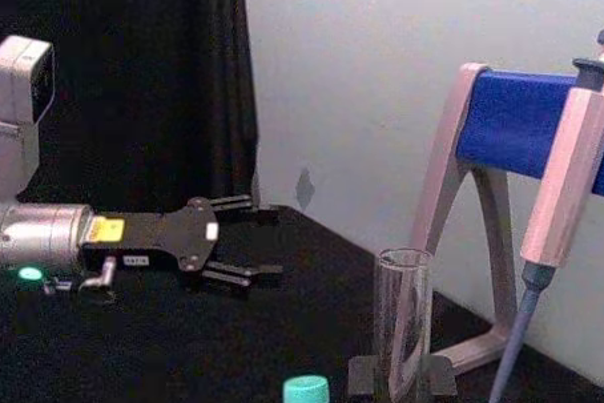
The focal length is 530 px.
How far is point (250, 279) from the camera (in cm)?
39.5
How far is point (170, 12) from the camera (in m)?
0.95
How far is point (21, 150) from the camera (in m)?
0.33
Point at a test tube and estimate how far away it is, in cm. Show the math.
Pixel: (401, 279)
Endpoints: (377, 363), (427, 363)
Size in the image = 427 - 377 = 50 px
True size ≈ 1.4 cm
Depth = focal length * true size / size in the image = 530 * 1.4 / 50 = 14.8 cm
